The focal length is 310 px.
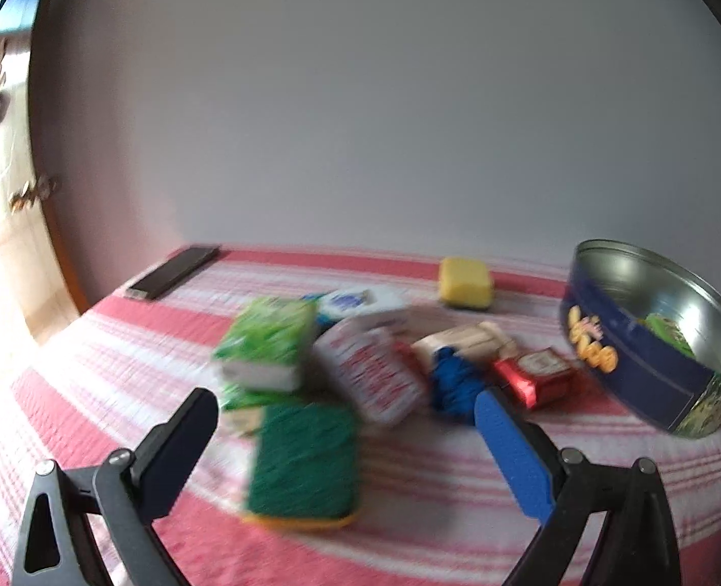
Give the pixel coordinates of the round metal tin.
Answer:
(660, 340)

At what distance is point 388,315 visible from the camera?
0.802ft

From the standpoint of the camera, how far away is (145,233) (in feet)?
1.579

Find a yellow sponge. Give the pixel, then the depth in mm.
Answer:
(463, 282), 286 mm

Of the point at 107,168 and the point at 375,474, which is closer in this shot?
the point at 375,474

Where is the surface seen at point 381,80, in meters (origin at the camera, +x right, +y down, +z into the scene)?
(0.028, -0.258, 0.314)

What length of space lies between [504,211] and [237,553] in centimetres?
43.2

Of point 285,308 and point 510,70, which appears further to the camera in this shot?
point 510,70

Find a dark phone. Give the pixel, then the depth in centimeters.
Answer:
[175, 271], 36.9 centimeters

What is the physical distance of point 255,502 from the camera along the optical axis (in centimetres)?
11.0

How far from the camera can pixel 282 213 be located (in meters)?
0.427

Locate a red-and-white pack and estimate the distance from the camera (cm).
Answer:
(372,375), 18.0 cm

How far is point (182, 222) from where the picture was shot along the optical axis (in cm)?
46.0

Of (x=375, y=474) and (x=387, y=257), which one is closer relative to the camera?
(x=375, y=474)

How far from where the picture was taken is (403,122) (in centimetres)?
33.9

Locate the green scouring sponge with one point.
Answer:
[304, 462]

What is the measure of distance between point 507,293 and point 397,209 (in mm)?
176

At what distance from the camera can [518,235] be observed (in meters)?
0.379

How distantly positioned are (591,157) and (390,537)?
45.4 cm

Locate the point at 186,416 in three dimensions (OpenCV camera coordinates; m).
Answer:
(-0.053, 0.038, 0.080)

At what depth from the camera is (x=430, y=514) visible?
0.127 metres

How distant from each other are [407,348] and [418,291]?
0.098 metres

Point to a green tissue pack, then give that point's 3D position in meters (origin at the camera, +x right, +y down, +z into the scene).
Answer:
(265,345), at (-0.054, 0.030, 0.171)
